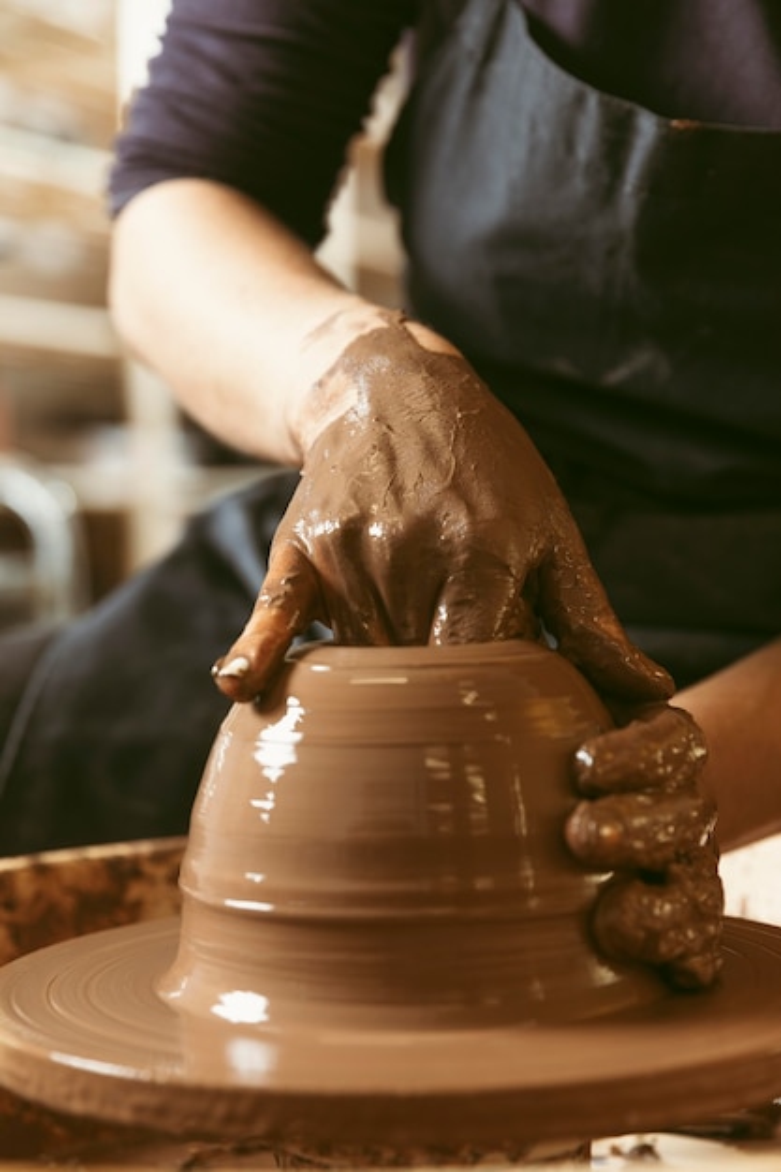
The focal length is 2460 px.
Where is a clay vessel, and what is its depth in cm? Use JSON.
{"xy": [396, 849], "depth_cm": 93.3}
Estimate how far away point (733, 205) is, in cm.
130.8
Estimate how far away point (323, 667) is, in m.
0.980
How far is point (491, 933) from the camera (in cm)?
93.1
